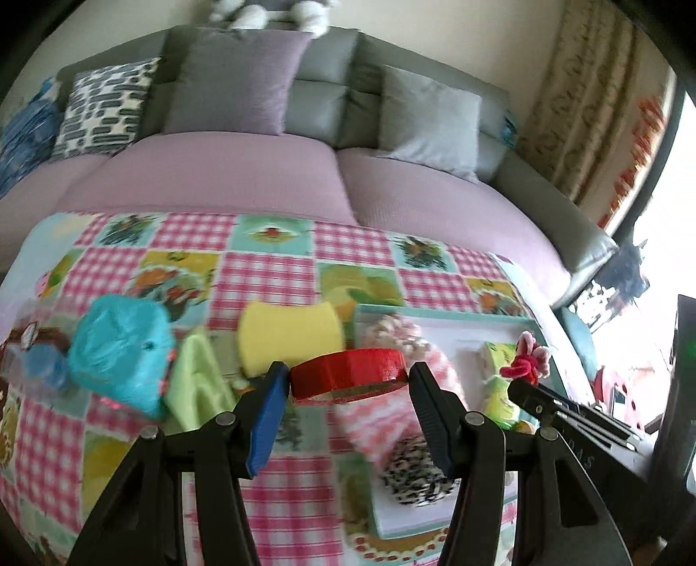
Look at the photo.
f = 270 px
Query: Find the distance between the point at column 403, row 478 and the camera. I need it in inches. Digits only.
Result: 6.9
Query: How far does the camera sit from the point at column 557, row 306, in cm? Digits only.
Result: 85.6
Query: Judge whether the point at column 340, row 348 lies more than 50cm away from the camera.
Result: No
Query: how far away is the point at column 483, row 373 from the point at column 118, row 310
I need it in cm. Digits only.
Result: 37.6
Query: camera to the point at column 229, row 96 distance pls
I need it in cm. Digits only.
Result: 56.0
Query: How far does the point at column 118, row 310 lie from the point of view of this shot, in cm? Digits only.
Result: 14.3
